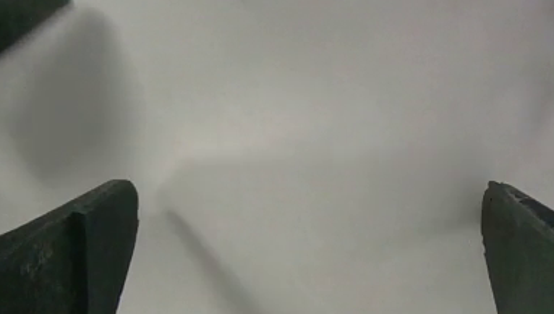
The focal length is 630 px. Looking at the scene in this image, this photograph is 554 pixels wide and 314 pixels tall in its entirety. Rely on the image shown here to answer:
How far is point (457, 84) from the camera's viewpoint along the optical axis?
0.149 m

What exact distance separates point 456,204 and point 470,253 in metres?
0.012

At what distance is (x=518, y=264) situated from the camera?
0.380 ft

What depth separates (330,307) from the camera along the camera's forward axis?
154 mm

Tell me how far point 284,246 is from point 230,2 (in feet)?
0.203

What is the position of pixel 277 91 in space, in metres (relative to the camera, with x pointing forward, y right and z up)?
(0.154, 0.000, 0.016)

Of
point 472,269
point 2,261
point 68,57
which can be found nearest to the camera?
point 2,261

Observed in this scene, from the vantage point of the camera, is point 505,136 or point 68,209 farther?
point 505,136

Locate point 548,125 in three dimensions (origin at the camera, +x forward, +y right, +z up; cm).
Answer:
(15.1, 6.8, 0.8)

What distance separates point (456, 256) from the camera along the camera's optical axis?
0.486 feet

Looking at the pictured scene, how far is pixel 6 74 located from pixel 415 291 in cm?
12.5

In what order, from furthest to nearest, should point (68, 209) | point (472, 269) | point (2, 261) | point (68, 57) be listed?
point (68, 57) > point (472, 269) > point (68, 209) > point (2, 261)

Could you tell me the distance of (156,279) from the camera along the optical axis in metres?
0.170

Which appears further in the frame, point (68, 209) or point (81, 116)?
point (81, 116)

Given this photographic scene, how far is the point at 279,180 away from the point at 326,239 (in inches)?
0.71

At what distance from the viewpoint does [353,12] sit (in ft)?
0.493

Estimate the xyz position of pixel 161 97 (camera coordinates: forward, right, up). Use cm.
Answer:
(16.4, -2.9, 1.5)

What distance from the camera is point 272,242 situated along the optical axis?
6.11 inches

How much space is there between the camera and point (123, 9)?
167mm

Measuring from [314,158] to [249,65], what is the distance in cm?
2.8

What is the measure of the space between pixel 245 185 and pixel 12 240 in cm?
6.1

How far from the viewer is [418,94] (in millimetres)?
148

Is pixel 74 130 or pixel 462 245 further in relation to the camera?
pixel 74 130
